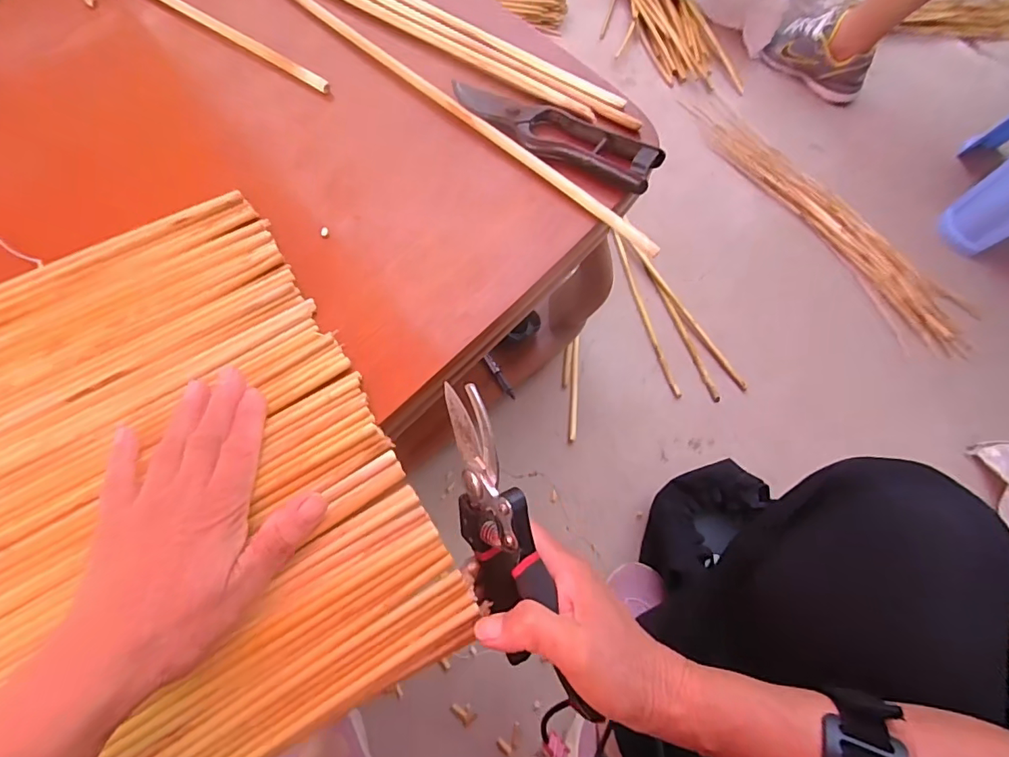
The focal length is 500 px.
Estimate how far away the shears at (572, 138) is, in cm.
42.0
